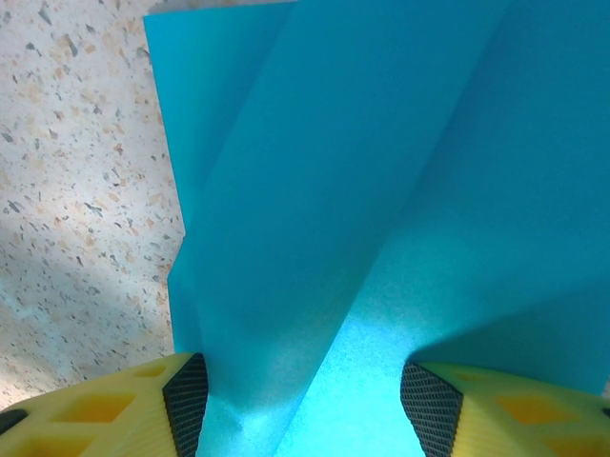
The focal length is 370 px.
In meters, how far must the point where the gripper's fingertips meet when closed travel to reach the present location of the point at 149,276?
0.057

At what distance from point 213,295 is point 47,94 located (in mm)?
68

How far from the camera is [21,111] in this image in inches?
4.05

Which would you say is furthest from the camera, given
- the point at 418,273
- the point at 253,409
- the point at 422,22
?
the point at 253,409

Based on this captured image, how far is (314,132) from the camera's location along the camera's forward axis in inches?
2.63

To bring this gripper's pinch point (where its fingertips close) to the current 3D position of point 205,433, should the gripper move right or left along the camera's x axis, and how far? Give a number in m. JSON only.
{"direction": "left", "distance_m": 0.031}

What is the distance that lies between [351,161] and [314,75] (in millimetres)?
16

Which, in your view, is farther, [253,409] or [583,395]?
[253,409]

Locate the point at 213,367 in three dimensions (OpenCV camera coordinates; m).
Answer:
(-0.024, 0.035, 0.097)

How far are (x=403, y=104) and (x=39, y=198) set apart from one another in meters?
0.116

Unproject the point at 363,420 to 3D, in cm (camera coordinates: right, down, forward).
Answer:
(1.6, 5.1, 10.1)

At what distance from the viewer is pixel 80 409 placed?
6.7 centimetres

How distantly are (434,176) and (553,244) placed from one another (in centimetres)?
2.3

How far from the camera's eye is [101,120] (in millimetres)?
92

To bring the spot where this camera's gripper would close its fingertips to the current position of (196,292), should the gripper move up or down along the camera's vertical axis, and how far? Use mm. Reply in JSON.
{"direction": "up", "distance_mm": 20}

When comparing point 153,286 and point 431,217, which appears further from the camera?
point 153,286

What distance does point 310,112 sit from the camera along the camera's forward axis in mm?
66

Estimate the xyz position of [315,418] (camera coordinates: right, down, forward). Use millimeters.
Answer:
(3, 54, 108)

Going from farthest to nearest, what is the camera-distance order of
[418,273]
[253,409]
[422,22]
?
[253,409], [418,273], [422,22]

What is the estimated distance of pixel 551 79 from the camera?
5.4 centimetres

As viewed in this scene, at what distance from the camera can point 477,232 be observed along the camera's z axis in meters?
0.068

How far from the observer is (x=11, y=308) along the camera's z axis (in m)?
0.162

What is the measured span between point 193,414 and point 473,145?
0.263 ft

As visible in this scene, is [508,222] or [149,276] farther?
[149,276]

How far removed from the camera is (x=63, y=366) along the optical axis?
0.546ft

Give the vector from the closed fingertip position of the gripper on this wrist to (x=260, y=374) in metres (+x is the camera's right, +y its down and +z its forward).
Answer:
(-0.013, 0.001, 0.001)

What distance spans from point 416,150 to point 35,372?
0.211 metres
